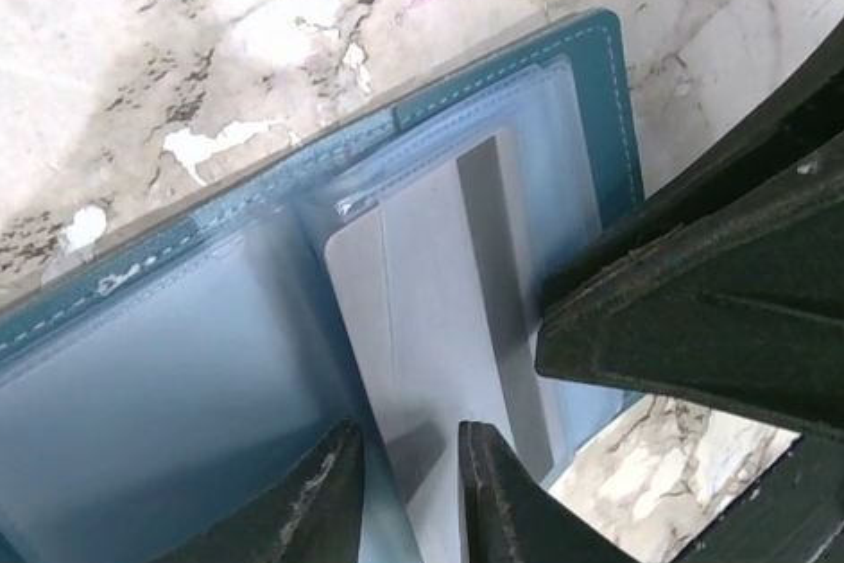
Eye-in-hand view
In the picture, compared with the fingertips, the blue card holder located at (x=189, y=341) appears higher.
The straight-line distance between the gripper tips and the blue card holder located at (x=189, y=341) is 1.8 inches.
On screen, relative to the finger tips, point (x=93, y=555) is lower.
